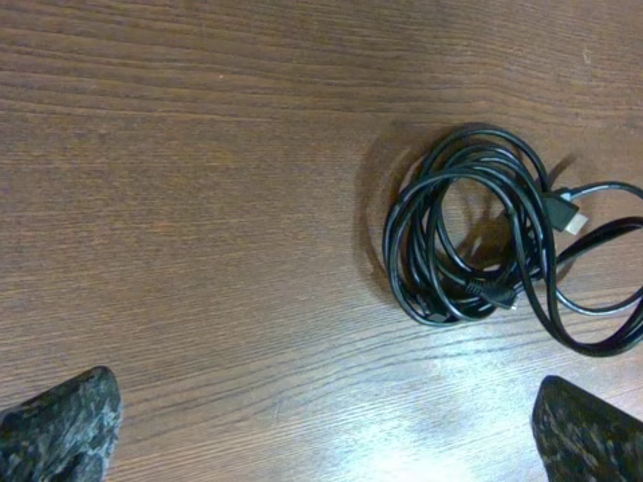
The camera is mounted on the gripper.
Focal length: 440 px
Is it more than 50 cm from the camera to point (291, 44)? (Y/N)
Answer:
N.
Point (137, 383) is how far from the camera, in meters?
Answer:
About 0.230 m.
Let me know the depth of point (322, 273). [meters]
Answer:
About 0.263 m.
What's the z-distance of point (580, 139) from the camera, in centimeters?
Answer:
About 33.3 cm.
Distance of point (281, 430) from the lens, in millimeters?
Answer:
About 264 mm.
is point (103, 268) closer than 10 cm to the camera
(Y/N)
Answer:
N.
